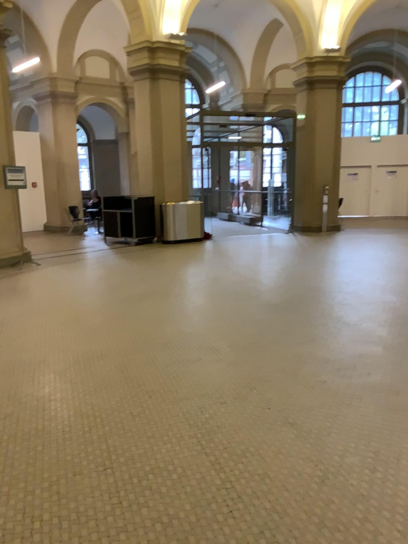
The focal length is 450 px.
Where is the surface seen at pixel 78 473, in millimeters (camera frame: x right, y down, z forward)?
(-657, 1059, 2340)

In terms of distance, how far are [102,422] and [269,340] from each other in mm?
1930

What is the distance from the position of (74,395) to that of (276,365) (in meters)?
1.59

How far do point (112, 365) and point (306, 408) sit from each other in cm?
162

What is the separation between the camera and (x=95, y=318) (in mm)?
4938

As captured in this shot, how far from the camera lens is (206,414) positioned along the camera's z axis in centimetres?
292

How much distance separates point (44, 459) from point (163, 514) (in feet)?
2.67

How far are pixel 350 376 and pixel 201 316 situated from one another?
1.94 meters

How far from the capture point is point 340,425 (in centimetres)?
276

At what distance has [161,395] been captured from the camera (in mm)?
3188

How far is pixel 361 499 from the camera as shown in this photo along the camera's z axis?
213cm

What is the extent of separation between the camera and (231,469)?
235cm

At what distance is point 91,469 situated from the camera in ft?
7.79

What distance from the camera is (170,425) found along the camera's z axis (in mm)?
2795

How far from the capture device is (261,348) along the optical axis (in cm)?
405

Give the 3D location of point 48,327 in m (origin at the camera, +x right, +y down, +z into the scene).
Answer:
(-1.62, 0.59, 4.67)

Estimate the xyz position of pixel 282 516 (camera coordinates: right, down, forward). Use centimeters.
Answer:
(35, 111, 203)
